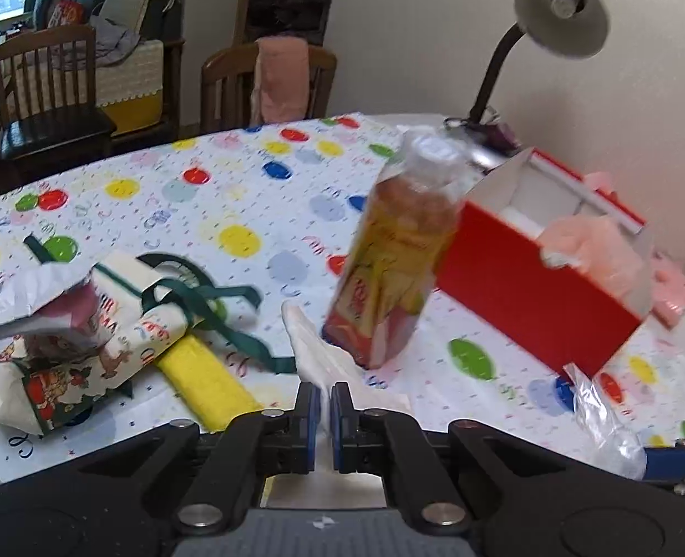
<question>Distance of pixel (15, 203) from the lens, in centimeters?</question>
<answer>39.6 centimeters</answer>
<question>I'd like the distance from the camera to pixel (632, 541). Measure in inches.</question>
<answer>1.7 inches</answer>
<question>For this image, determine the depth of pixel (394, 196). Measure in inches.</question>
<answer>10.1 inches</answer>
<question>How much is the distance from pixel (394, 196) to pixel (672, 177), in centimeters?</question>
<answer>75.9 centimeters</answer>
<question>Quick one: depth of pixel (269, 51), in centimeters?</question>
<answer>100.4 centimeters</answer>
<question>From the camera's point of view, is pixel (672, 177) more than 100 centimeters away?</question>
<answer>no</answer>
